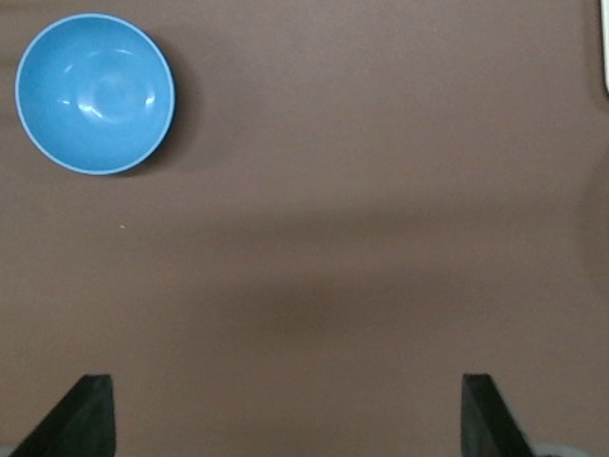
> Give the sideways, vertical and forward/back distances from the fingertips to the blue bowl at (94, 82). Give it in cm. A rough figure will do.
You'd move 20 cm to the left, 10 cm up and 37 cm forward.
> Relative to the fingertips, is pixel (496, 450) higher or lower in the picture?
In the picture, pixel (496, 450) appears lower than the fingertips.
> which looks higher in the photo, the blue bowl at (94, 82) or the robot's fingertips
In the photo, the blue bowl at (94, 82) appears higher than the robot's fingertips.
